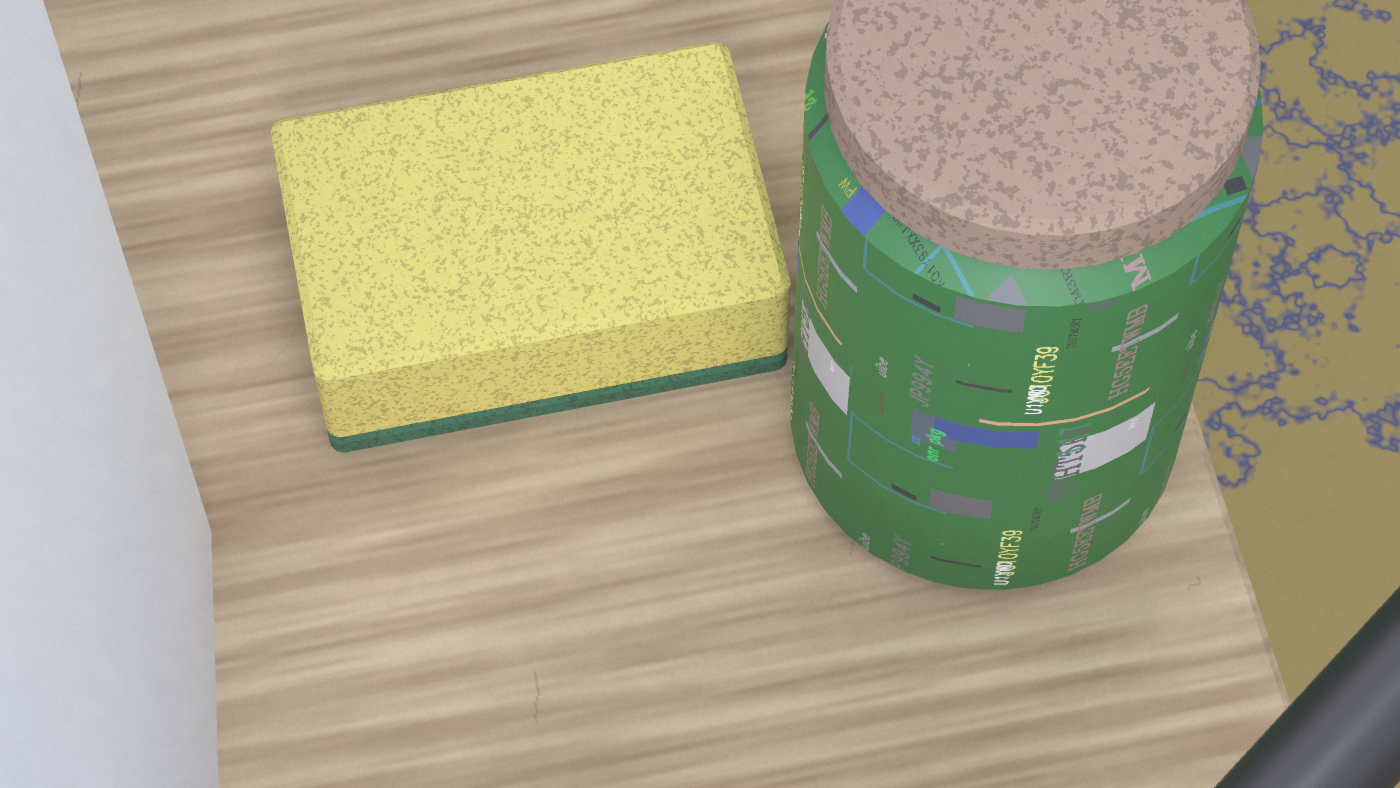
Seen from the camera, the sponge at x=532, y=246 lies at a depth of 65 cm.
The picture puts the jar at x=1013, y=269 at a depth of 54 cm.
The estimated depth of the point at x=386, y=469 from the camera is 66 cm.
